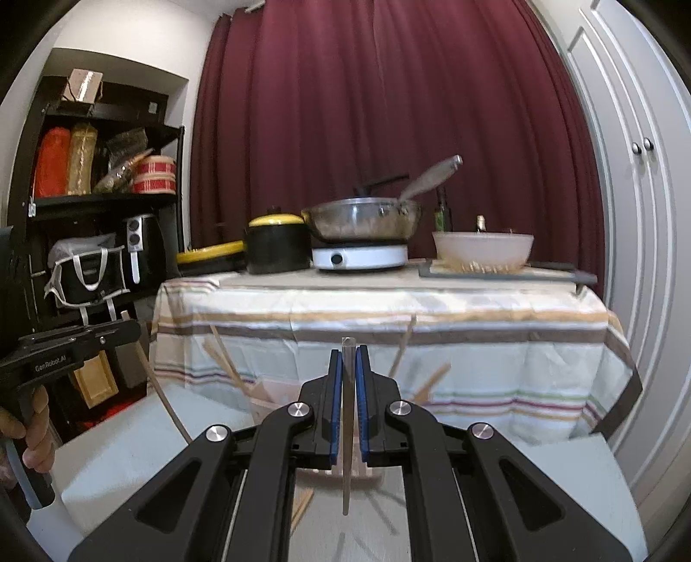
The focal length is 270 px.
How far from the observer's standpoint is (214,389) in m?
0.661

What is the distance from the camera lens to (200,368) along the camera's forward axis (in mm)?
654

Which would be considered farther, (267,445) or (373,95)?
(373,95)

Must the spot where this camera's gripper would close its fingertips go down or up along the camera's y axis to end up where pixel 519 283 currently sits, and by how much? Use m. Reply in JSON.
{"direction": "up", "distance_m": 0.053}

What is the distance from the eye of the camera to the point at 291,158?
3.396ft

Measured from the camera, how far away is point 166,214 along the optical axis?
1.011m

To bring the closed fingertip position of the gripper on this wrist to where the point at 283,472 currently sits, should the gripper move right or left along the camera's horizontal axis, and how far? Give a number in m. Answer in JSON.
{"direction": "left", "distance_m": 0.017}

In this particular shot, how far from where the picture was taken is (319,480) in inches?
12.44

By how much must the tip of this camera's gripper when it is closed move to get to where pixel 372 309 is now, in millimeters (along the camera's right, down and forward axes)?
(43, -4, 358)

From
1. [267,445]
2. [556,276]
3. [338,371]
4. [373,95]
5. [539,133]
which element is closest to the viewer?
[267,445]

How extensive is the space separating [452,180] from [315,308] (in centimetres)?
69.5

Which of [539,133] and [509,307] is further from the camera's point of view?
[539,133]

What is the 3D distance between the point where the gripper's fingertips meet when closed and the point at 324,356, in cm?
39.7

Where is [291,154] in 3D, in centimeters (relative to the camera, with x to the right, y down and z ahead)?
(-24.8, -59.7, 103.1)

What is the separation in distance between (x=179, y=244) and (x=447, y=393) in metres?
1.175

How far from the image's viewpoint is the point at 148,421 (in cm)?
41.1

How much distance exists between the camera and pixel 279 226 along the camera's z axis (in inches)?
28.17

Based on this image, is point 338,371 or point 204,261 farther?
point 204,261

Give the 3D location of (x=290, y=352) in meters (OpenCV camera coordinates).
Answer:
(-0.123, 0.129, 0.541)

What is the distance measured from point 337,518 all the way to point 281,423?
31.4 centimetres

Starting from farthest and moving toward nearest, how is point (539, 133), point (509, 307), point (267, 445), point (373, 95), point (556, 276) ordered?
point (373, 95), point (539, 133), point (556, 276), point (509, 307), point (267, 445)

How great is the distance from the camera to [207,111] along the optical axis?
98.6cm

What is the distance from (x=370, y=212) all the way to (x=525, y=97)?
2.708 feet

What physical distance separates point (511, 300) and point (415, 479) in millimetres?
442

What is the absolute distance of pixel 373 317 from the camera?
474 millimetres

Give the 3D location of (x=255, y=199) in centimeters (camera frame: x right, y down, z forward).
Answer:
(-42.2, -41.4, 109.8)

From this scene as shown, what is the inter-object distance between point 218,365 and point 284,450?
69.8cm
